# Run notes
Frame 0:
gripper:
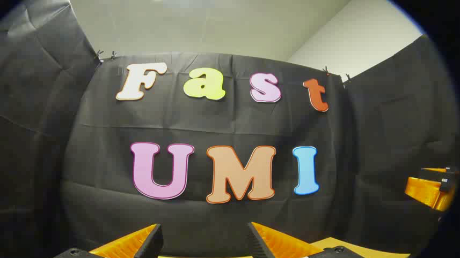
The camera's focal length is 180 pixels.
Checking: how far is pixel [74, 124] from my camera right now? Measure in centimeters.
66.4 centimeters
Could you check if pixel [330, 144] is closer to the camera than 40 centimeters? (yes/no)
no
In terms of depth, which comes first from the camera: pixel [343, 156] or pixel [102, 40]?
pixel [343, 156]
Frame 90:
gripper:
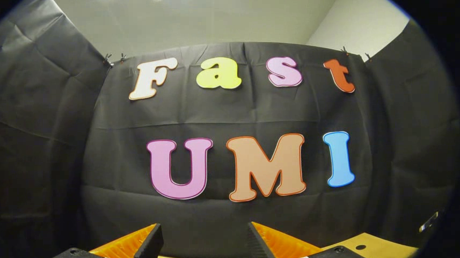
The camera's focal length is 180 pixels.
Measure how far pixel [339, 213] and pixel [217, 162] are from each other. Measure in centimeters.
62.5 centimeters
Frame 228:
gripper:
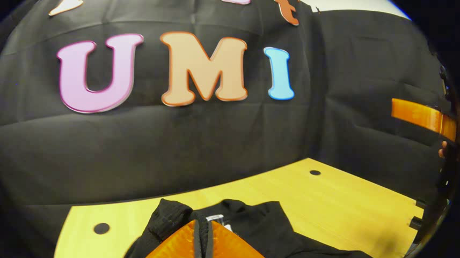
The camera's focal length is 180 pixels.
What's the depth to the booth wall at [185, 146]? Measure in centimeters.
54.8 centimeters
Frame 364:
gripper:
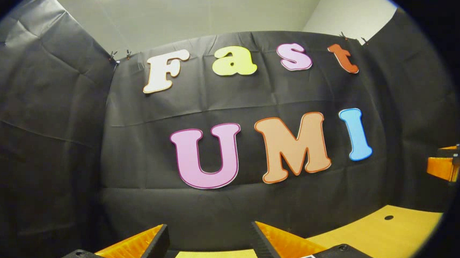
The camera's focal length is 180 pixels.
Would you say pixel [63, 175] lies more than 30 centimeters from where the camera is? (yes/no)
yes
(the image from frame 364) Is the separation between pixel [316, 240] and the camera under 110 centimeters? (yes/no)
yes
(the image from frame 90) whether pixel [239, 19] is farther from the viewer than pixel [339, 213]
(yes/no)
yes
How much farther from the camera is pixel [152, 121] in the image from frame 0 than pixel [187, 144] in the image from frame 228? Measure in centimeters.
22.3 centimeters
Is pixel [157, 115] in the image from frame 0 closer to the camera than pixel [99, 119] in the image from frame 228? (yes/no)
no
